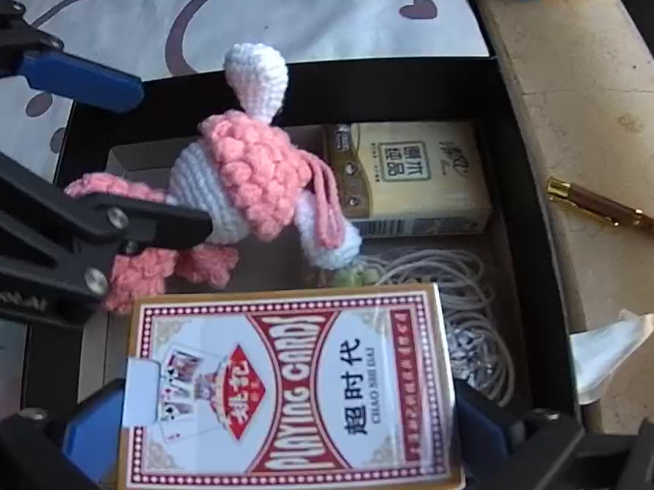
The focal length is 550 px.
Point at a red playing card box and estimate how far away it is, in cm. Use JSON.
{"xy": [289, 389], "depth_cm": 12.2}
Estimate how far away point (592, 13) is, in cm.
36.5
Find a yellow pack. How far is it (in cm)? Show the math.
Pixel: (410, 177)
Endpoints: (337, 181), (484, 176)
Span in pixels = √((484 − 337)² + (181 − 176)²) = 147 px
Real span ≈ 6.9 cm
Depth = focal length × real span / span in pixels = 550 × 6.9 / 147 = 25.8 cm
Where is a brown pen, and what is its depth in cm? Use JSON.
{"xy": [640, 221], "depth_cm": 28.8}
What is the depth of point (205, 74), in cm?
22.9
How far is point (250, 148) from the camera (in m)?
0.213
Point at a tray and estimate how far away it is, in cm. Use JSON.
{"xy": [391, 74], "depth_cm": 22.9}
